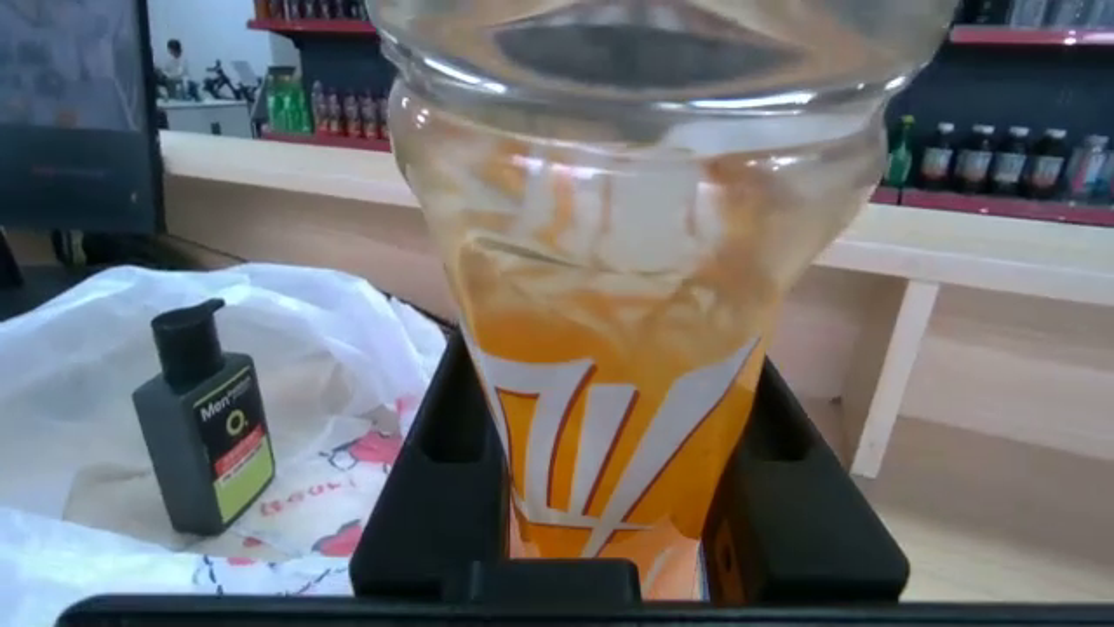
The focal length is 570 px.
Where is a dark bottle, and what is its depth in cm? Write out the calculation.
Pixel: (937, 155)
Opposite edges: (937, 128), (937, 188)
Apparent size = 188 - 128 = 60 px
True size: about 17.0 cm
Distance = focal length * true size / apparent size = 570 * 17.0 / 60 = 161.5 cm
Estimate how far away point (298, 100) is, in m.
1.943
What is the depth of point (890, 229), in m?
0.400
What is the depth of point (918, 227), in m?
0.406
